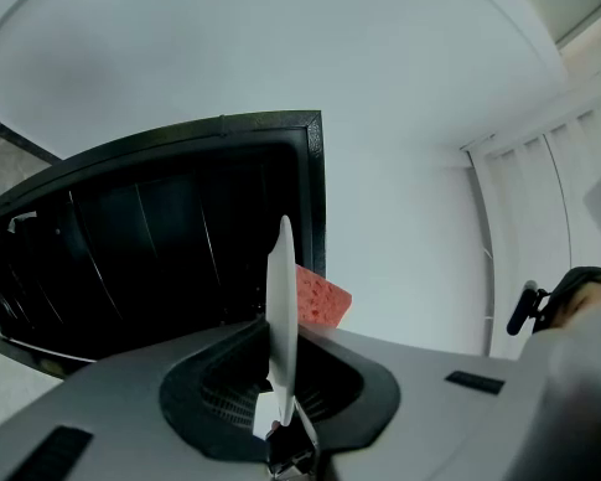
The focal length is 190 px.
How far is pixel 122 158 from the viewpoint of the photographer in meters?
0.137

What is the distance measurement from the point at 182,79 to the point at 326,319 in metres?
0.675

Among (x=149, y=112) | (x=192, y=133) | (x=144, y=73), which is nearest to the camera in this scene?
(x=192, y=133)

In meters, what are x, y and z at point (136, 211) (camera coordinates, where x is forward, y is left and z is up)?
(0.376, 0.427, 0.071)

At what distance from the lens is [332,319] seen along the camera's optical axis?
15.0 cm

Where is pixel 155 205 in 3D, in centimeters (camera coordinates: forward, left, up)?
(38.6, 36.8, 8.6)

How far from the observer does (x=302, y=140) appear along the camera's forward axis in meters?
0.191

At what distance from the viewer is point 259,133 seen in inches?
6.89

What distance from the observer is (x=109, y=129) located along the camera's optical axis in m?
0.405

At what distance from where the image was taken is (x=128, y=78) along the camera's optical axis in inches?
10.74

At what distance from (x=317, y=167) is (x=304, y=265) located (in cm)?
12.9

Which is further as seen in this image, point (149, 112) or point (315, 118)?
point (149, 112)

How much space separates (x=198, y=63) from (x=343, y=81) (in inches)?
18.67

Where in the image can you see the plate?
(279, 278)

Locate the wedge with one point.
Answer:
(321, 296)

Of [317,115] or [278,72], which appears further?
[278,72]

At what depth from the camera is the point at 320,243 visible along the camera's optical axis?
0.249 meters

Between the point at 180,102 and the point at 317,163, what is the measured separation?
0.597m

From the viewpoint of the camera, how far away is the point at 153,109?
1.386 feet
